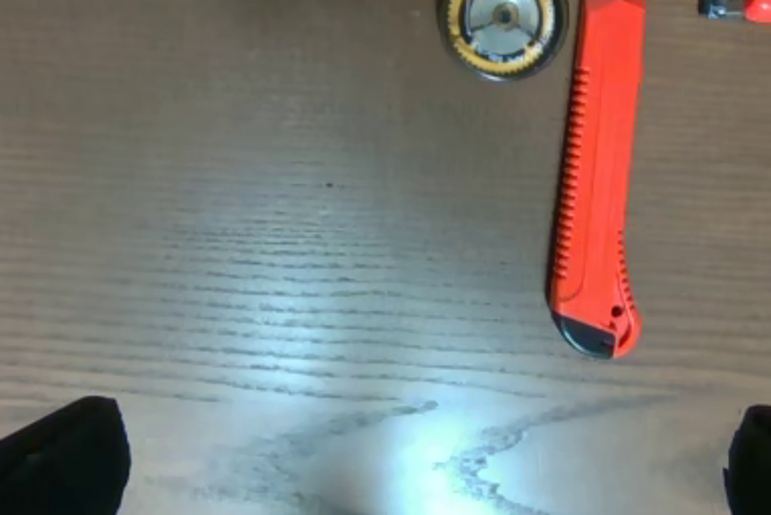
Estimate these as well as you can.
Prompt: What is the Euclidean distance from the gripper fingertips to the knife @ x=598, y=164? Answer in a sentence.
Response: The gap is 0.183 meters.

